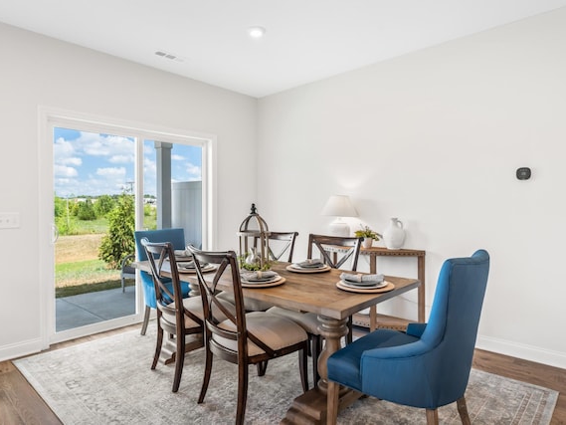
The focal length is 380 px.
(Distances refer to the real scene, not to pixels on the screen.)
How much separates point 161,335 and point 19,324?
134cm

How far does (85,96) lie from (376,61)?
2.84 m

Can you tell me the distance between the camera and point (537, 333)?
301cm

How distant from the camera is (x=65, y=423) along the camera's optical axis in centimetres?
216

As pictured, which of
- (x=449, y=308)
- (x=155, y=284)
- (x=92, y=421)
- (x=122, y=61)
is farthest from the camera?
(x=122, y=61)

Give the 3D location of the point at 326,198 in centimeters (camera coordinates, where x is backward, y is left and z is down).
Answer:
(-443, -51, -16)

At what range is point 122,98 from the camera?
3771 millimetres

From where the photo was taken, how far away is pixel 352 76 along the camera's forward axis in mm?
4140

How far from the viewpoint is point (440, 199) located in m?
3.52

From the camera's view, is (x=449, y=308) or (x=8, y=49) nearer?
(x=449, y=308)

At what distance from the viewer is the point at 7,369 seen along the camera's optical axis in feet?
9.41

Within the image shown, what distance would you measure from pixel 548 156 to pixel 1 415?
4117mm

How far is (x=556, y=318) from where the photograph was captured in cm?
292

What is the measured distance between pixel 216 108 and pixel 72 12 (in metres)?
1.96

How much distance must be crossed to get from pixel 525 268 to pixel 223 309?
247 cm

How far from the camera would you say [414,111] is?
145 inches

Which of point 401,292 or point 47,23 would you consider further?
point 47,23

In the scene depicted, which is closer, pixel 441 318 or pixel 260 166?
pixel 441 318

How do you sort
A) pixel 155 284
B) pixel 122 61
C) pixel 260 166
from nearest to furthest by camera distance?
pixel 155 284 → pixel 122 61 → pixel 260 166

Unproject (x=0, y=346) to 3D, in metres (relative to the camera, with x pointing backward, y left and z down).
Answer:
(-3.04, 2.26, 1.08)

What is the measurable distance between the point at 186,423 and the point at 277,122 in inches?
145

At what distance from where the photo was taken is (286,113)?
4.82 meters

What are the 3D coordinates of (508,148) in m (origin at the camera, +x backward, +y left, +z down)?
(-3.13, -1.85, -0.52)
